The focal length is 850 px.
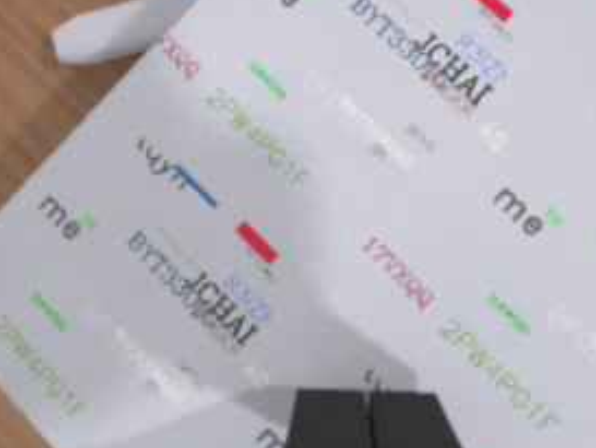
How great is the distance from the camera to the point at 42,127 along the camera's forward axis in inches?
7.85

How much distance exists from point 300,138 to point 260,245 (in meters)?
0.020

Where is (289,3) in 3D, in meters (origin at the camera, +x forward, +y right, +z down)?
(0.149, -0.002, -0.039)

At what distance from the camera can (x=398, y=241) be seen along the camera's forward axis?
0.144 m

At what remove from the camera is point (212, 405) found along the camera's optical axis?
0.149m

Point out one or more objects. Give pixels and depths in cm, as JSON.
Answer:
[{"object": "box", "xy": [487, 193], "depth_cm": 14.2}, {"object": "plug", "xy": [123, 27], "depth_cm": 18.8}]

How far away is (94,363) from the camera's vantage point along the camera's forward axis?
0.153 m

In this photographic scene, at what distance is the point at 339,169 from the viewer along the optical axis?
0.146 metres

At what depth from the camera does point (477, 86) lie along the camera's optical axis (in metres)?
0.143

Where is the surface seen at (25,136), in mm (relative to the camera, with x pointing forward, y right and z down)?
(200, -64, -21)

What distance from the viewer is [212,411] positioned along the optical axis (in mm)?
149

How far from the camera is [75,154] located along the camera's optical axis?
0.155 m
